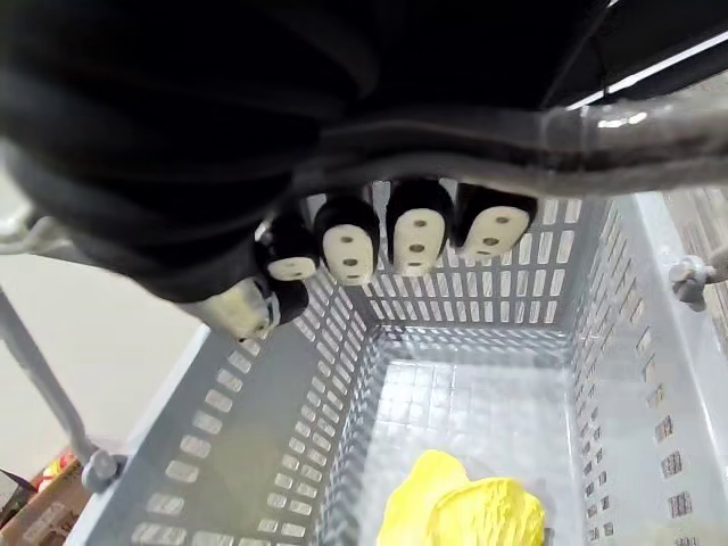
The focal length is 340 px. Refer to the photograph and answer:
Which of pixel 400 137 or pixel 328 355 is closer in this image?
pixel 400 137

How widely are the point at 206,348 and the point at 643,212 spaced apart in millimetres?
235

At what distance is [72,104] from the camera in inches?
1.75

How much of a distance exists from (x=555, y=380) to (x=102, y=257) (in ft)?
1.17

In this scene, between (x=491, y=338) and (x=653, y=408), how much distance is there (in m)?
0.22

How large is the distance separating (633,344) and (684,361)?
0.05m

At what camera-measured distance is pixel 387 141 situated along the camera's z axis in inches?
2.49

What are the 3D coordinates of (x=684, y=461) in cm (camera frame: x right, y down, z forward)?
(11.6, 6.2, 11.8)

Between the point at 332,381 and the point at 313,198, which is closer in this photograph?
the point at 313,198

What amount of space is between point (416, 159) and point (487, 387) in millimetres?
319

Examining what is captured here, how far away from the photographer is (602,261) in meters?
0.22

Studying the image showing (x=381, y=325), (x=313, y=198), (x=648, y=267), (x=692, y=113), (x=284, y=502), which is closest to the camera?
(x=692, y=113)

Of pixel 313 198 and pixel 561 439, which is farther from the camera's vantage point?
pixel 561 439

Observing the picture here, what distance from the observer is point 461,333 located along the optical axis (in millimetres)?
373

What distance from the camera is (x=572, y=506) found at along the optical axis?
0.26 meters

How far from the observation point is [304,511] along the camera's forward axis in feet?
0.93

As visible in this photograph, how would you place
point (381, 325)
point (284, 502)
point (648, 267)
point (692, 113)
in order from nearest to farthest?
point (692, 113) → point (648, 267) → point (284, 502) → point (381, 325)

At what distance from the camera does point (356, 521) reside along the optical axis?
0.30 metres

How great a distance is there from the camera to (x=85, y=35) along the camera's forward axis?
3.9cm

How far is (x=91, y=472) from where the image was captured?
0.14m

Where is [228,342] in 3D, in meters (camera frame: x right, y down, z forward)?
(-0.080, 0.036, 0.217)

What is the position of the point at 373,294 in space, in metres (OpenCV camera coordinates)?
(0.020, 0.009, 0.362)

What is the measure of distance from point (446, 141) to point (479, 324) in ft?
1.07
